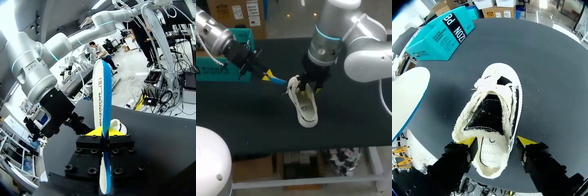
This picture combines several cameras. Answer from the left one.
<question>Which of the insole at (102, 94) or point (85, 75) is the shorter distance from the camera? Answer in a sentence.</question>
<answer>Between the insole at (102, 94) and point (85, 75), the one that comes first in depth is the insole at (102, 94).</answer>
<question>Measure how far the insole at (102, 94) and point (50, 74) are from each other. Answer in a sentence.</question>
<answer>From the insole at (102, 94) to point (50, 74) it is 158 millimetres.</answer>
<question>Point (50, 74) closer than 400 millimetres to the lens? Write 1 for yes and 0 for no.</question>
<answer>1</answer>
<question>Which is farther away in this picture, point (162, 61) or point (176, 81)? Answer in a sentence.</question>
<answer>Of the two, point (162, 61) and point (176, 81), the farther is point (162, 61).</answer>
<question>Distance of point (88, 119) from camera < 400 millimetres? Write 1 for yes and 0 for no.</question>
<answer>0</answer>
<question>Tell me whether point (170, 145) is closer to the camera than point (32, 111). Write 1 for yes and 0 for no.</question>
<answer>1</answer>
